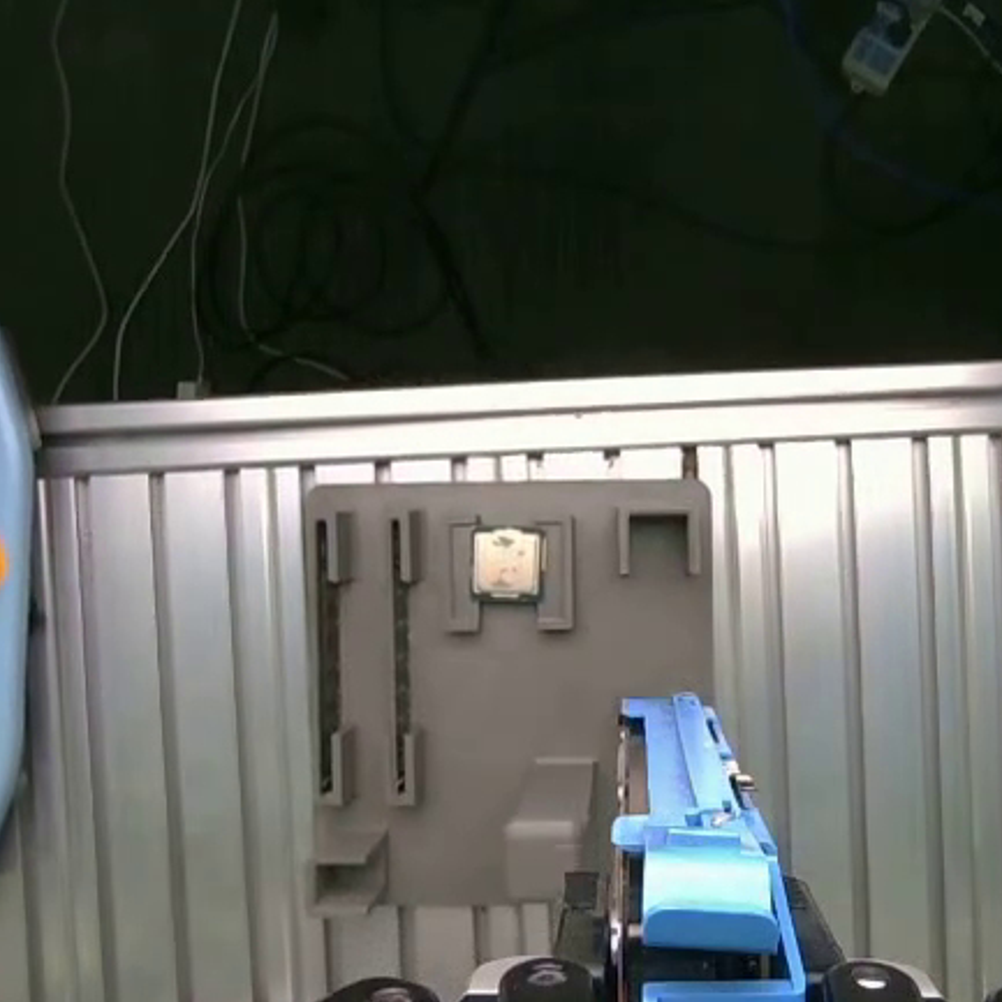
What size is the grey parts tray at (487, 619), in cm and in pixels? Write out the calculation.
Physical size ≈ 19.8 cm
Edge pixels: (316, 700), (710, 693)
Size in pixels = √((710 − 316)² + (700 − 693)²) = 394 px
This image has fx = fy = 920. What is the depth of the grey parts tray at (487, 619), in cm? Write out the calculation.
Depth = focal length × physical size ÷ size in pixels = 920 × 19.8 ÷ 394 = 46.2 cm
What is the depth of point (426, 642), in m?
0.47
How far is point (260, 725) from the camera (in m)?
0.48
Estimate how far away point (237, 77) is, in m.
1.32
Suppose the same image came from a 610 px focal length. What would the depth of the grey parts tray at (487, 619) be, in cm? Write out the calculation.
Depth = focal length × physical size ÷ size in pixels = 610 × 19.8 ÷ 394 = 30.7 cm
